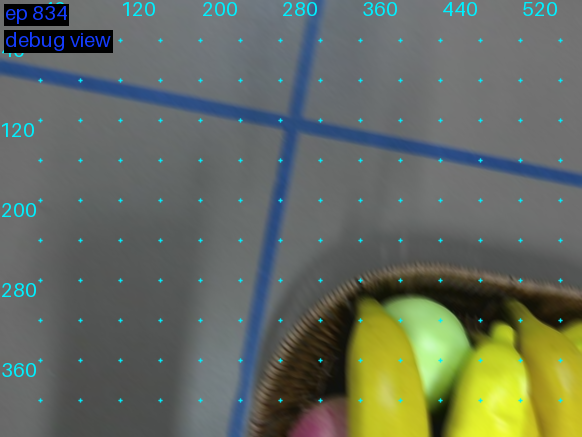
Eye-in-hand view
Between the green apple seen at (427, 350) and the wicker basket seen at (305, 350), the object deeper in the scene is the wicker basket.
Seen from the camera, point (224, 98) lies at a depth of 29.8 centimeters.
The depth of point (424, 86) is 31.1 centimeters.
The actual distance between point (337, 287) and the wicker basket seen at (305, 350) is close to 5.4 centimeters.
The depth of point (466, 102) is 31.4 centimeters.
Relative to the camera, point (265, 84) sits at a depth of 30.0 centimeters.
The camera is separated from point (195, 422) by 29.8 centimeters.
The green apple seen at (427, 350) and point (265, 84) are 20.4 centimeters apart.
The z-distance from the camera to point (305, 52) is 30.3 centimeters.
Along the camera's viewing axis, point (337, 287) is 30.6 centimeters out.
